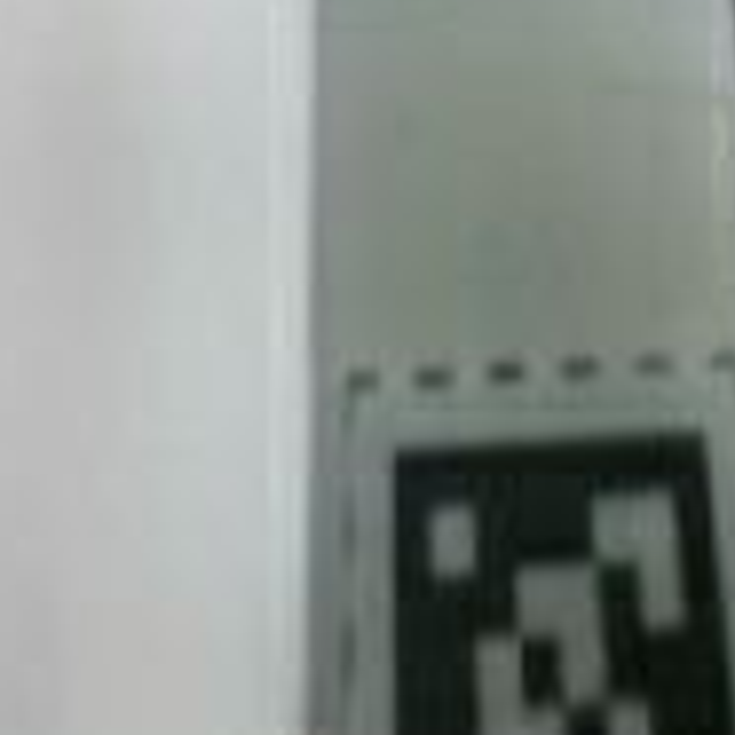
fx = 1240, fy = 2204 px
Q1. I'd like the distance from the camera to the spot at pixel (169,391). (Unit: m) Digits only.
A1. 0.238

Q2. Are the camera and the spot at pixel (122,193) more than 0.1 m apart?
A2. Yes

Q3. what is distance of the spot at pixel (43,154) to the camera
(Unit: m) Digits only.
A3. 0.231

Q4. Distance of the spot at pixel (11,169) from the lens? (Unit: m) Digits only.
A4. 0.232

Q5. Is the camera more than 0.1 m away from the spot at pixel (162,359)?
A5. Yes

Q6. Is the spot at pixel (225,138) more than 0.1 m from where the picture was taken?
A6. Yes

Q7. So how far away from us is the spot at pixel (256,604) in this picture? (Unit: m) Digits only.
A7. 0.245

